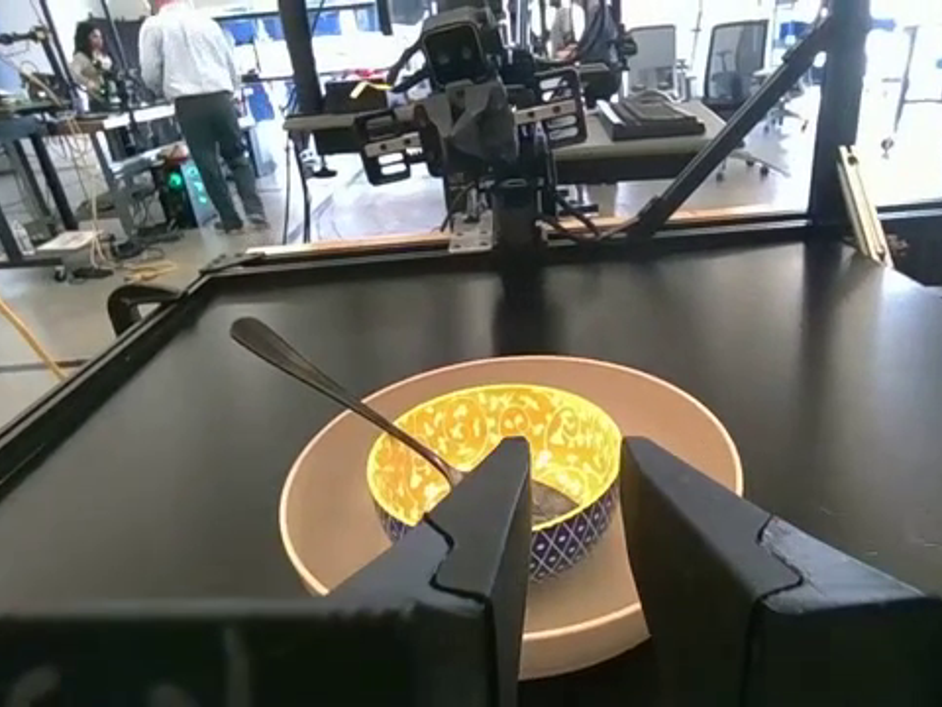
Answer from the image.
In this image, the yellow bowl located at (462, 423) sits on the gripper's left.
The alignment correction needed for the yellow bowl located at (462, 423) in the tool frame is 4.2 cm left and 9.3 cm down.
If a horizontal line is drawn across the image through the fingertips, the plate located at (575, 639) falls below it.
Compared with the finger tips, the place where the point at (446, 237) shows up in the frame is higher.
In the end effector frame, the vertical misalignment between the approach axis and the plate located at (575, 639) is 11.0 cm down.
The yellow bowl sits 34.1 cm from the camera.
